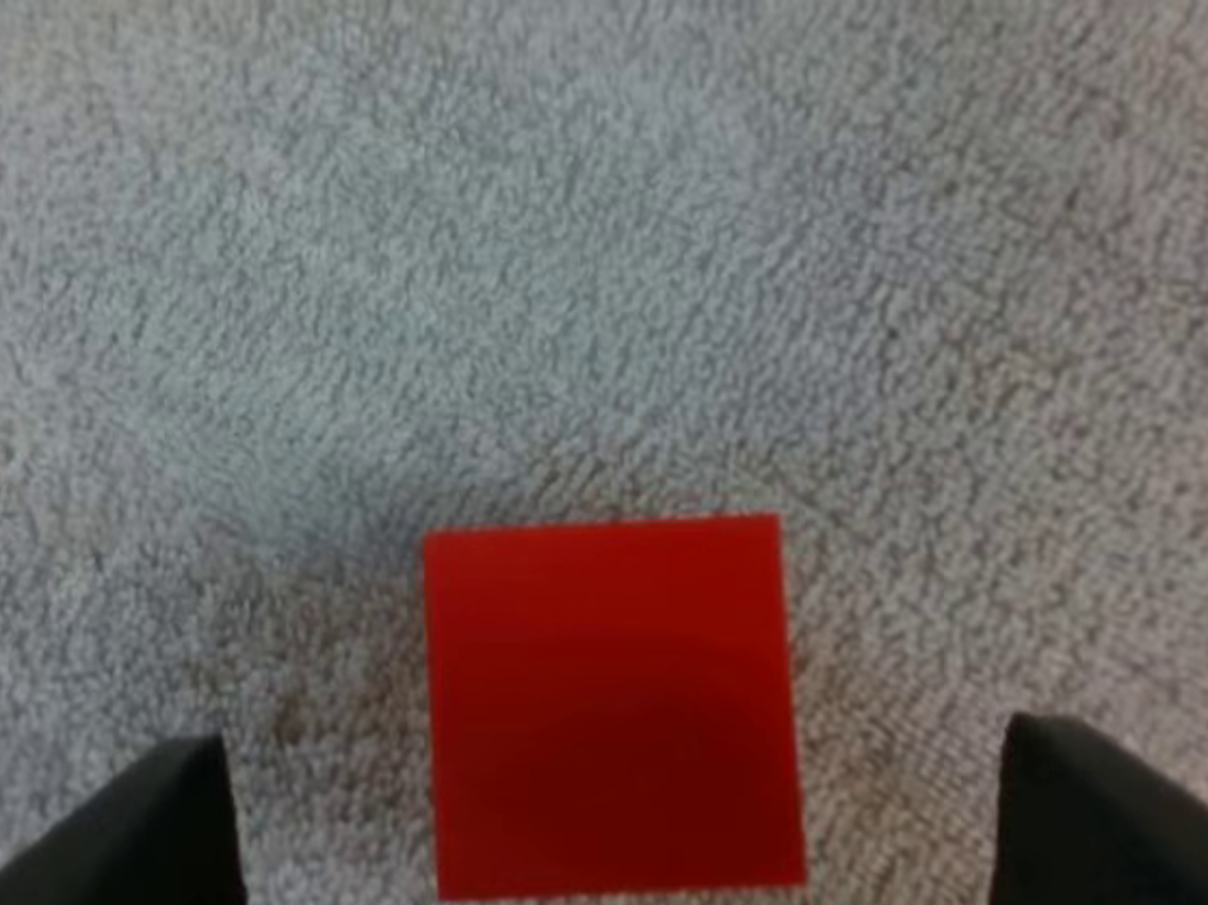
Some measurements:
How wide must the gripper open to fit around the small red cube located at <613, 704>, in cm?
Around 3.8cm, I'd say.
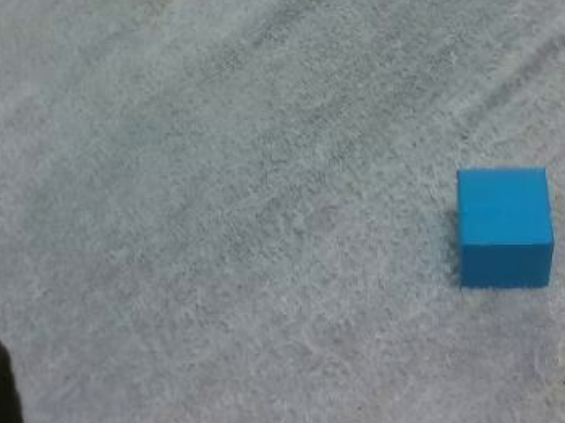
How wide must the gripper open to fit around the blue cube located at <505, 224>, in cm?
Around 3.9cm, I'd say.
